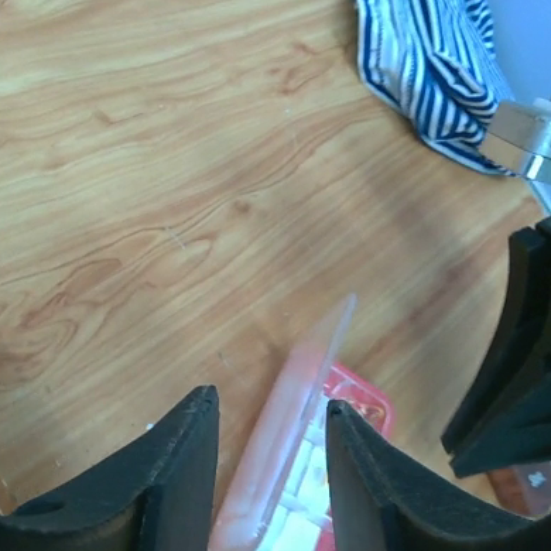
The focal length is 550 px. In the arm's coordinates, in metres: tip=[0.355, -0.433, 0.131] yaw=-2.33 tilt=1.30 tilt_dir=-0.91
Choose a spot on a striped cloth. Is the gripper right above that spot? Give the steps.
Striped cloth: at (425, 44)
Going straight down, the gripper lands at: (147, 464)
Error right in the image ≈ 0.154 m
Error up in the image ≈ 0.299 m
Image right, in the arm's axes = (cos(yaw), sin(yaw)) = (cos(-2.33), sin(-2.33)) = (-0.688, -0.725)
Image up, in the arm's axes = (-sin(yaw), cos(yaw)) = (0.725, -0.688)
Move = error right × image right + error up × image up = 0.154 × (-0.688, -0.725) + 0.299 × (0.725, -0.688) = (0.111, -0.317) m
Goal = tip + move = (0.355, -0.433) + (0.111, -0.317) = (0.466, -0.750) m
Length of the move = √(0.111² + (-0.317)²) = 0.336 m
Lined up (within 0.02 m)? 0.336 ≥ 0.02, so no
